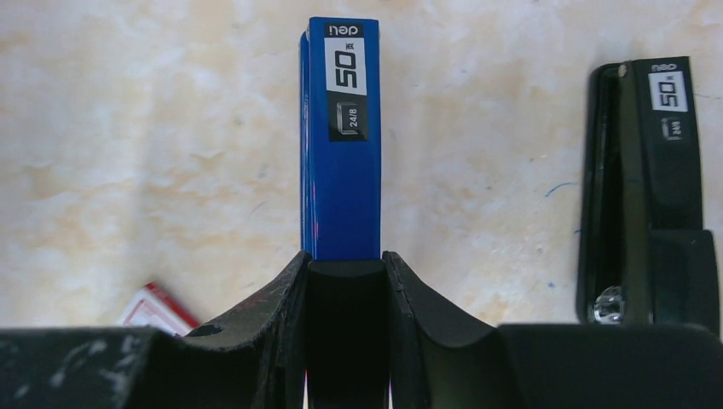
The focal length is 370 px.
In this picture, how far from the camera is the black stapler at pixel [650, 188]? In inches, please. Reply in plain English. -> The depth of the black stapler at pixel [650, 188] is 6.4 in.
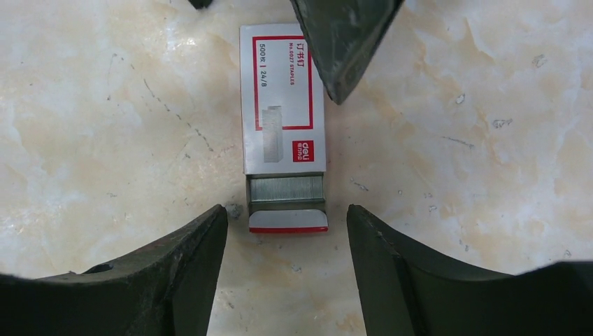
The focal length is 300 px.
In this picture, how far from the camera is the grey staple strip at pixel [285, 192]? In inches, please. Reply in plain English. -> The depth of the grey staple strip at pixel [285, 192] is 5.9 in.
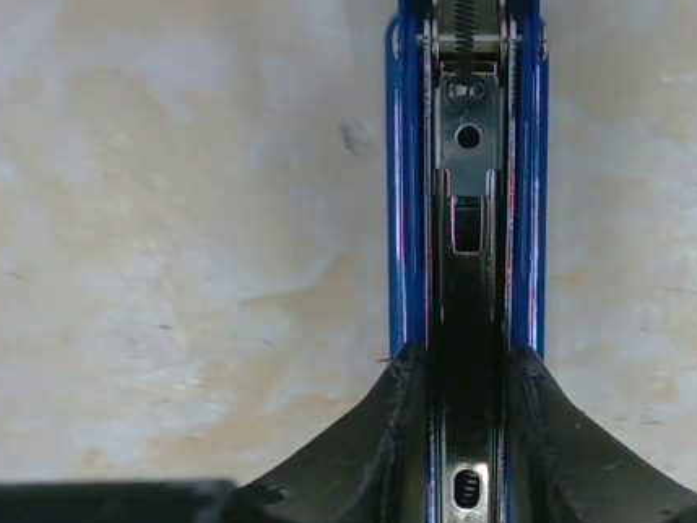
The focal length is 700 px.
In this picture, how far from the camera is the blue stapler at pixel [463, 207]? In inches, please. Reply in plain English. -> The depth of the blue stapler at pixel [463, 207] is 4.7 in.
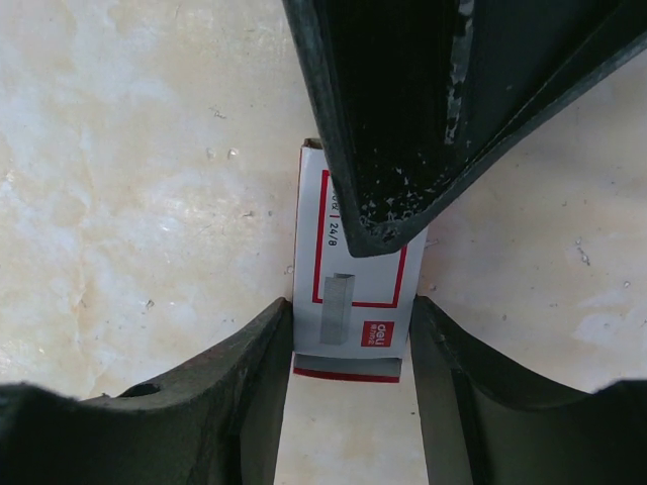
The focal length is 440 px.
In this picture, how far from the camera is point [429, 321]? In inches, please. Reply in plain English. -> The depth of point [429, 321] is 4.5 in.
